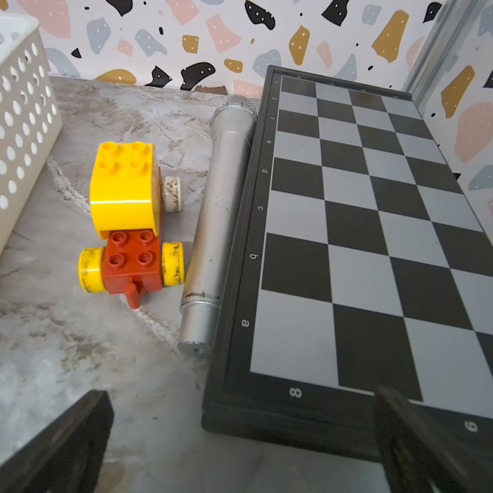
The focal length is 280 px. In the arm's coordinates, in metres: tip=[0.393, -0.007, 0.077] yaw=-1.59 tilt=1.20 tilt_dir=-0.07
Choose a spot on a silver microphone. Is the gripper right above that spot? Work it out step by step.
Silver microphone: pixel (217, 222)
Where the gripper would land: (236, 419)
Offset right in the image: about -0.015 m
Offset up in the image: about 0.110 m
Image right, in the arm's axes = (cos(yaw), sin(yaw)) = (cos(-1.59), sin(-1.59)) = (-0.019, -1.000)
Image up, in the arm's axes = (-sin(yaw), cos(yaw)) = (1.000, -0.019)
Move = offset right * image right + offset up * image up = -0.015 * (-0.019, -1.000) + 0.110 * (1.000, -0.019) = (0.110, 0.013) m
New position = tip + move = (0.393, -0.007) + (0.110, 0.013) = (0.503, 0.006) m
Length of the move = sqrt(0.110^2 + 0.013^2) = 0.111 m
Lined up (within 0.02 m)? 0.111 >= 0.02, so no
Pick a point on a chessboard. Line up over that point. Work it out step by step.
Chessboard: pixel (242, 401)
Where the gripper would land: (236, 419)
Offset right in the image: about 0.002 m
Offset up in the image: about 0.006 m
Image right, in the arm's axes = (cos(yaw), sin(yaw)) = (cos(-1.59), sin(-1.59)) = (-0.019, -1.000)
Image up, in the arm's axes = (-sin(yaw), cos(yaw)) = (1.000, -0.019)
Move = offset right * image right + offset up * image up = 0.002 * (-0.019, -1.000) + 0.006 * (1.000, -0.019) = (0.006, -0.002) m
New position = tip + move = (0.393, -0.007) + (0.006, -0.002) = (0.399, -0.009) m
Length of the move = sqrt(0.006^2 + (-0.002)^2) = 0.006 m
Lined up before moving (within 0.02 m)? 0.006 < 0.02, so yes
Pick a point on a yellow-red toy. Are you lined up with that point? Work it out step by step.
Yellow-red toy: pixel (127, 222)
Where the gripper would land: (236, 419)
Offset right in the image: about -0.065 m
Offset up in the image: about 0.085 m
Image right, in the arm's axes = (cos(yaw), sin(yaw)) = (cos(-1.59), sin(-1.59)) = (-0.019, -1.000)
Image up, in the arm's axes = (-sin(yaw), cos(yaw)) = (1.000, -0.019)
Move = offset right * image right + offset up * image up = -0.065 * (-0.019, -1.000) + 0.085 * (1.000, -0.019) = (0.086, 0.063) m
New position = tip + move = (0.393, -0.007) + (0.086, 0.063) = (0.479, 0.056) m
Length of the move = sqrt(0.086^2 + 0.063^2) = 0.107 m
Lined up (within 0.02 m)? 0.107 >= 0.02, so no
